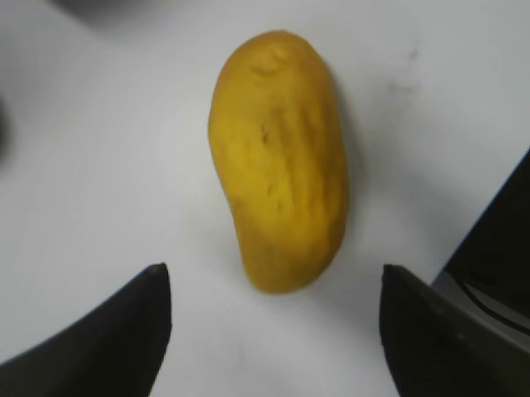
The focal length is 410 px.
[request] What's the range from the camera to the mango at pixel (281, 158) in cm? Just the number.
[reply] 15.8
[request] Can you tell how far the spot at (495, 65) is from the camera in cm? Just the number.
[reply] 19.8
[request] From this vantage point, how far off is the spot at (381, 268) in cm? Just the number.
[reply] 21.1
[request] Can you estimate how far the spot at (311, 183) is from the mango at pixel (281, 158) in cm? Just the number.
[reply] 1.6
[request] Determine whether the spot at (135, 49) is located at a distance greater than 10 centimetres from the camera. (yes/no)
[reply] yes
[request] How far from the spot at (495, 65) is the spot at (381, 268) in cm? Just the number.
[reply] 11.4
